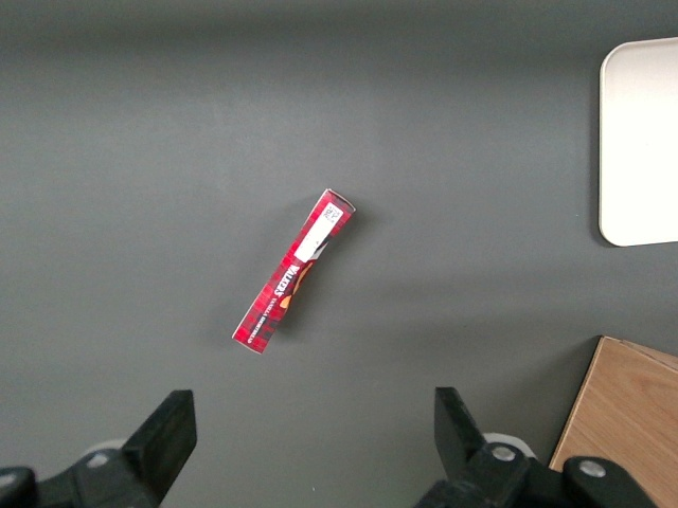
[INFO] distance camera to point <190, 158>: 54.2 cm
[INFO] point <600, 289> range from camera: 58.0 cm
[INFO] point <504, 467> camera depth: 9.2 cm
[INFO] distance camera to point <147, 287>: 56.7 cm
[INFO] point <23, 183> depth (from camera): 54.3 cm
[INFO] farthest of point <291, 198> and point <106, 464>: point <291, 198>
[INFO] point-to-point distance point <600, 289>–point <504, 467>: 58.9 cm
